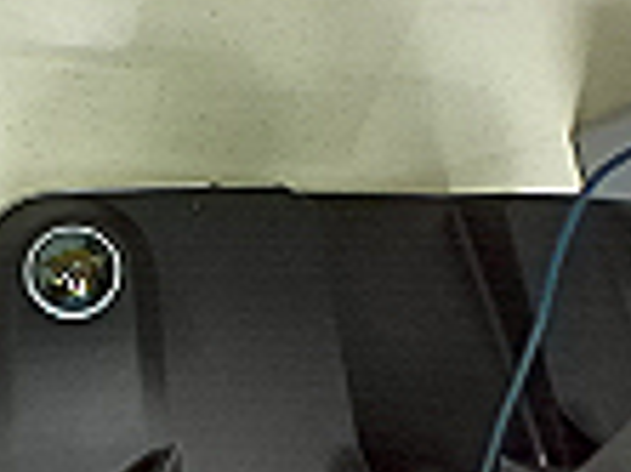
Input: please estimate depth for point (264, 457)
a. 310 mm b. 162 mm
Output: a. 310 mm
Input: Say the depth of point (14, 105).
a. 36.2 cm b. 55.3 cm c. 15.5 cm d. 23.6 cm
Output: b. 55.3 cm
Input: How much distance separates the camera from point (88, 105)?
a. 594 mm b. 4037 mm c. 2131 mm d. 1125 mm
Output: a. 594 mm
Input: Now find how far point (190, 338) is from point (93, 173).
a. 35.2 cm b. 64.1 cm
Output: a. 35.2 cm
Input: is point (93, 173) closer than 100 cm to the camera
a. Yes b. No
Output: a. Yes
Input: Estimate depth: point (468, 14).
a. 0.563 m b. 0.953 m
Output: b. 0.953 m
